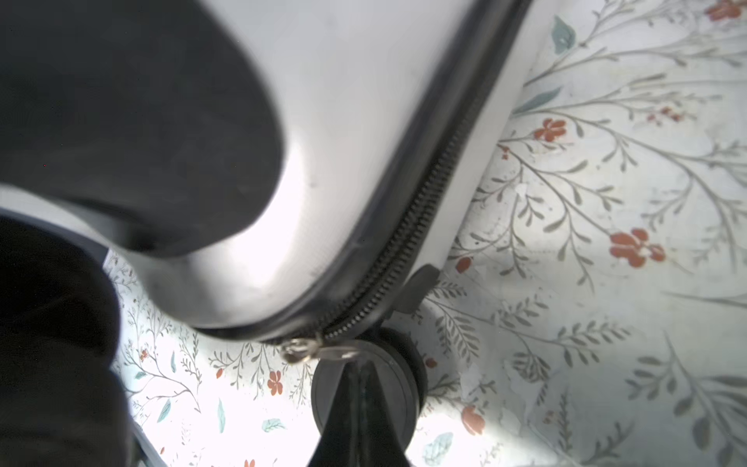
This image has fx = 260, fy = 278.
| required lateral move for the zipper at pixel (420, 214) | right |
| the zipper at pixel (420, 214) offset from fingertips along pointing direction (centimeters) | 1 |
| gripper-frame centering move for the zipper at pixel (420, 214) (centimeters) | 2 right, 6 up |
